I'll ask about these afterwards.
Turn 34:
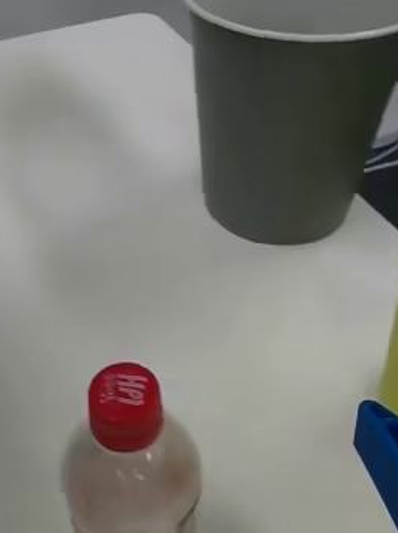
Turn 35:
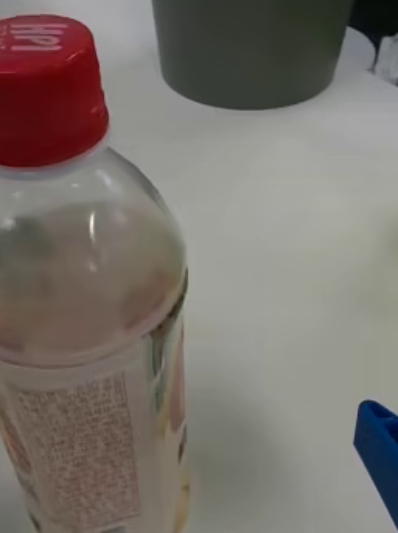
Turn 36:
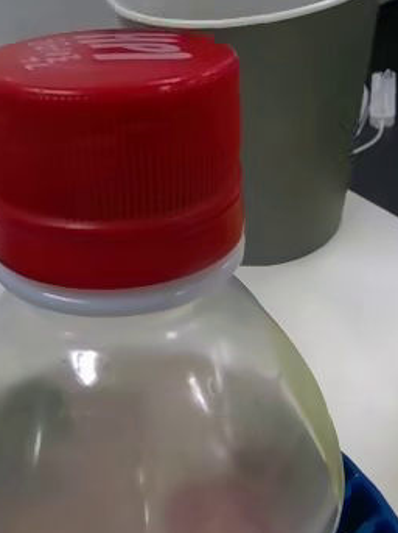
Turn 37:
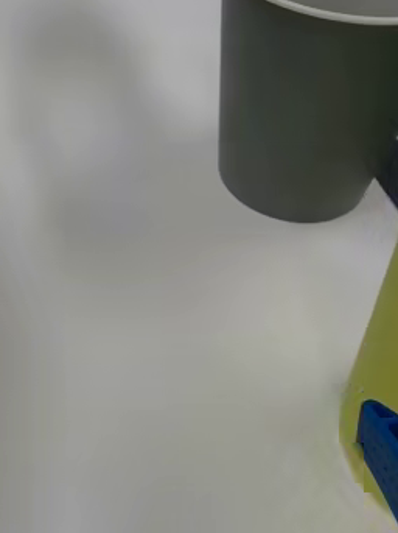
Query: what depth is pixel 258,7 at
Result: That's 0.448 m.
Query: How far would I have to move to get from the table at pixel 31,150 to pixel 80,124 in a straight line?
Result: 0.070 m or so.
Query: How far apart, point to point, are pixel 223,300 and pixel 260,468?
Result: About 0.153 m apart.
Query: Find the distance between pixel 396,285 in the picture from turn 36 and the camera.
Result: It's roughly 0.518 m from the lens.
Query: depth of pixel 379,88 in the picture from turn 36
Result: Looks like 2.171 m.
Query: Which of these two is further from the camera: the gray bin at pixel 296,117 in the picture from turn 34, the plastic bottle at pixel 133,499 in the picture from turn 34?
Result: The gray bin, I'd say.
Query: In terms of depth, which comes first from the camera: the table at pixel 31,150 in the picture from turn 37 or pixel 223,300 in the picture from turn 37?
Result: Pixel 223,300 in the picture from turn 37 is the nearer one.
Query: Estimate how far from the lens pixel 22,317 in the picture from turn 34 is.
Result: The depth is 0.553 m.
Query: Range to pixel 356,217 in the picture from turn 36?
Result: 0.591 m from the camera.
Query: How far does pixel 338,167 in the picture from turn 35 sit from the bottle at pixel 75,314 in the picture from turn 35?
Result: It comes to 0.347 m.
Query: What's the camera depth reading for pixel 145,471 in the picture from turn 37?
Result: 0.445 m.
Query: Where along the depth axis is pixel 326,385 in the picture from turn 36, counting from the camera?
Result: Approximately 0.452 m.
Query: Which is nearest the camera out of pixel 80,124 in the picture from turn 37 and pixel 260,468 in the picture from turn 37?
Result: Pixel 260,468 in the picture from turn 37 is nearer.
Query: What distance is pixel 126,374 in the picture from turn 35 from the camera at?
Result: 0.162 m or so.
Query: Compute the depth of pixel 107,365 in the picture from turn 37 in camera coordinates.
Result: Its depth is about 0.497 m.
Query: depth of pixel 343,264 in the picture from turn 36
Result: About 0.544 m from the camera.
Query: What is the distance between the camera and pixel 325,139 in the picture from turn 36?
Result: Its depth is about 0.469 m.
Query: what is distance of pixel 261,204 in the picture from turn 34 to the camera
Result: About 0.601 m.
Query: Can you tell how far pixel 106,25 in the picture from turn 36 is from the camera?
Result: Around 1.966 m.
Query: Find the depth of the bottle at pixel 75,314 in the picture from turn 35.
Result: About 0.143 m from the camera.
